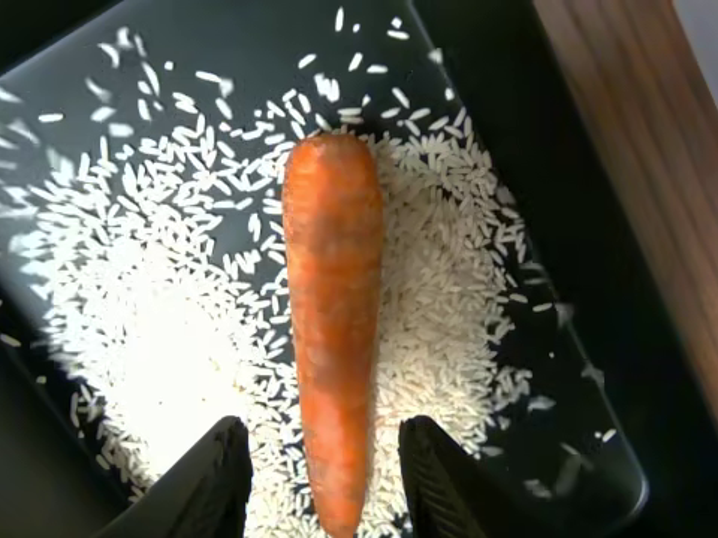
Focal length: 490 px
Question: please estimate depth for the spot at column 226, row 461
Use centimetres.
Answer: 8.4

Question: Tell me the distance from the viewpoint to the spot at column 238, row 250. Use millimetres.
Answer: 153

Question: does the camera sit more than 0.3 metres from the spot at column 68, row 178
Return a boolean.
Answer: False

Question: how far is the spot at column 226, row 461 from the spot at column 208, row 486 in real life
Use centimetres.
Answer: 1.0

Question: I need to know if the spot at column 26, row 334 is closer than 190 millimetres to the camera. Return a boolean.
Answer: True

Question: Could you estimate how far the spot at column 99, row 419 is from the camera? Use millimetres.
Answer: 157

